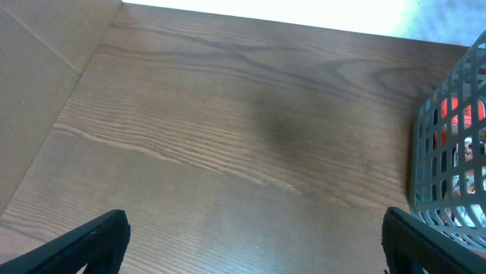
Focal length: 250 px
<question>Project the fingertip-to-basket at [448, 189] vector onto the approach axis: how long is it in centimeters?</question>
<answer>14.3</answer>
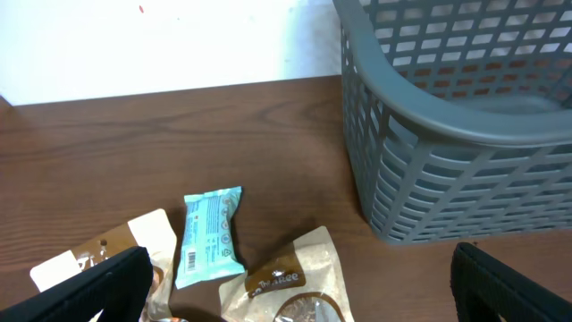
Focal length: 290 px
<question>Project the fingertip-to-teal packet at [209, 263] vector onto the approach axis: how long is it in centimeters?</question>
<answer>19.3</answer>
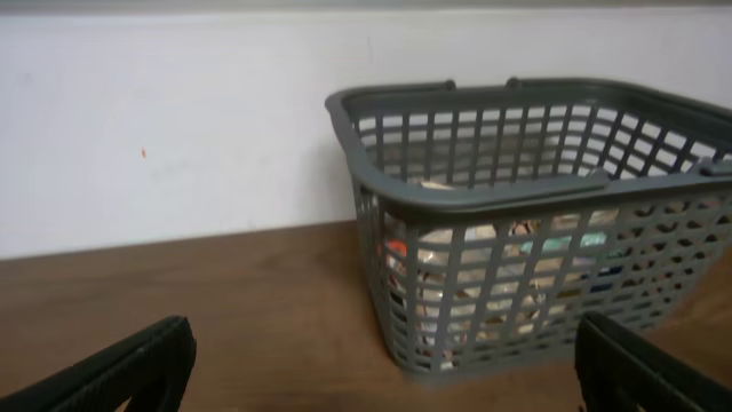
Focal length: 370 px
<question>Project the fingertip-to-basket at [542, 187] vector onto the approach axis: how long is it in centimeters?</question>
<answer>16.2</answer>
